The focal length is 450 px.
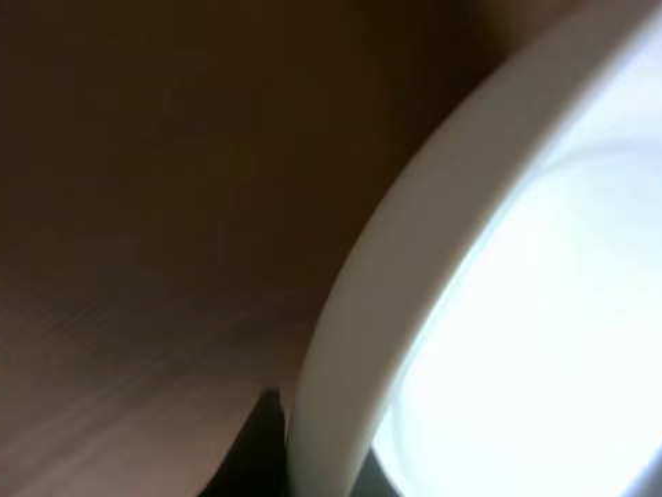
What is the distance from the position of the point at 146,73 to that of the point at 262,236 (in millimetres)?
69

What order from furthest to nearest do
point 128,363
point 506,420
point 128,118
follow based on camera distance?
point 128,363, point 128,118, point 506,420

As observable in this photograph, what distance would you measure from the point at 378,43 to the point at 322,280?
91 mm

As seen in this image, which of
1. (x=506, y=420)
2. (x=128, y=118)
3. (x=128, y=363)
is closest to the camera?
(x=506, y=420)

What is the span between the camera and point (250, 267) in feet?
0.558

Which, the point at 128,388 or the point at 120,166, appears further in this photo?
the point at 128,388

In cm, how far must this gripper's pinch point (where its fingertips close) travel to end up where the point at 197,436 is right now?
10.8

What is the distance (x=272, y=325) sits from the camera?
179 mm

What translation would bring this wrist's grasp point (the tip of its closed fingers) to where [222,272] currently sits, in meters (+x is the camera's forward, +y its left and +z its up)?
(0.073, 0.032, 0.025)

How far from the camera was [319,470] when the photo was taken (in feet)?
0.207

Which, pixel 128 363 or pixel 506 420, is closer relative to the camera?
pixel 506 420

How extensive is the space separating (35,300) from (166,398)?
0.203 ft

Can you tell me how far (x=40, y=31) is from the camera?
0.131 metres

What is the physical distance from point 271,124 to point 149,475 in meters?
0.150

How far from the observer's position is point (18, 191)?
140 millimetres

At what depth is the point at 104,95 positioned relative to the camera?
14.1 centimetres

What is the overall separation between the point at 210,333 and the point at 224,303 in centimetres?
1.4

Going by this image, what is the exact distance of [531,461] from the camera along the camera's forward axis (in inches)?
5.29

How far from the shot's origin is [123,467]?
17.5 centimetres

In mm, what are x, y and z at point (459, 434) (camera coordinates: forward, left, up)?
(120, -33, -49)

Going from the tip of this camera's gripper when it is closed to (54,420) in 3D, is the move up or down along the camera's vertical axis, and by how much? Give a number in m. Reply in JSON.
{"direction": "down", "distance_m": 0.032}

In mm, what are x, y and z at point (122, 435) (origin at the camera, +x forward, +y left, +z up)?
(172, 84, -75)

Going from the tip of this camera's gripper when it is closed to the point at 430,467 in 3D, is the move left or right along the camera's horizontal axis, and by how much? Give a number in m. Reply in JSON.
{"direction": "right", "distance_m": 0.035}

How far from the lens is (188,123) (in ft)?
0.494

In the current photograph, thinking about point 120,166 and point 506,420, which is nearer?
point 506,420

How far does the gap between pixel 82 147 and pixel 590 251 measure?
0.153 metres

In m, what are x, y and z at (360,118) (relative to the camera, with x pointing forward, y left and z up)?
(0.168, -0.011, 0.049)
